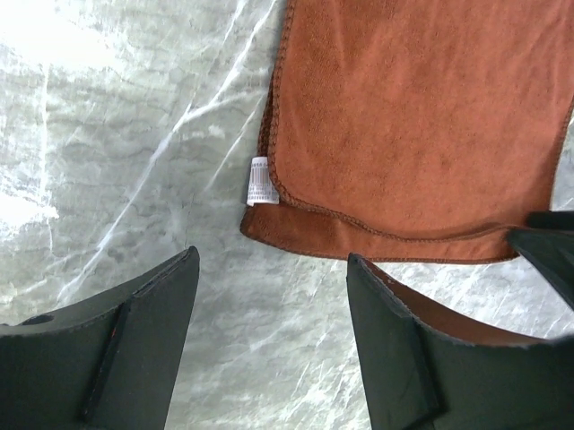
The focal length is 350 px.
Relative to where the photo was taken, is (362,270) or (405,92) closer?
(362,270)

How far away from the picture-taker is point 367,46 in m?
0.200

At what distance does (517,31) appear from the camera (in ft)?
0.873

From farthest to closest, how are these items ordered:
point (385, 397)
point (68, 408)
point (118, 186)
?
point (118, 186)
point (385, 397)
point (68, 408)

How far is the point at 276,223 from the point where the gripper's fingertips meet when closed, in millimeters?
55

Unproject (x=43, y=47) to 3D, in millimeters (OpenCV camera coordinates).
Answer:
(-97, -68, 139)

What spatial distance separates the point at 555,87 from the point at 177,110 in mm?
329

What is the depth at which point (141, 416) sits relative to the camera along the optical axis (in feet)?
0.307

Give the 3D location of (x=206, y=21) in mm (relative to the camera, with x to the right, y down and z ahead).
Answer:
(-37, -92, 164)

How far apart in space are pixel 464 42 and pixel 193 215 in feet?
0.705

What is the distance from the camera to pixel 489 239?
12.00 inches

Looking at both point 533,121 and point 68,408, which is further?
point 533,121

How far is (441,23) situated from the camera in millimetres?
224

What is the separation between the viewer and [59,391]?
6.2 cm

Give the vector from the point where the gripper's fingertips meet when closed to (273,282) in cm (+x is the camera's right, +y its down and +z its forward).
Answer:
(-0.1, 2.3, 7.2)

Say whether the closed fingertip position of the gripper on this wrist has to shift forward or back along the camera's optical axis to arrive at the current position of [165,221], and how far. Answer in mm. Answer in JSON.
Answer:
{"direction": "forward", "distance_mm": 30}

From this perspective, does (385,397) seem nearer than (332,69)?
Yes

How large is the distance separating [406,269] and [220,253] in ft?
0.515

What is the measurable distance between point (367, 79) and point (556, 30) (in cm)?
20.9

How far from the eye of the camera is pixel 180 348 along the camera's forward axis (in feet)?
0.418

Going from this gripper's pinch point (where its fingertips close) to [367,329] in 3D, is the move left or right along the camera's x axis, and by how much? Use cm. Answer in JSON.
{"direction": "right", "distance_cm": 3.2}

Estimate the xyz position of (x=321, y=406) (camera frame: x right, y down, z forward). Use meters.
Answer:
(0.028, 0.149, 0.274)

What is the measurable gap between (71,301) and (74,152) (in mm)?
71

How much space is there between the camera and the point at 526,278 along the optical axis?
1.242 ft

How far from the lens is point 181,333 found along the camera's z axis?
0.128m

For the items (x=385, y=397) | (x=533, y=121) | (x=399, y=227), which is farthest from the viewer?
(x=533, y=121)

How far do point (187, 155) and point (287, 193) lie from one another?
0.057m
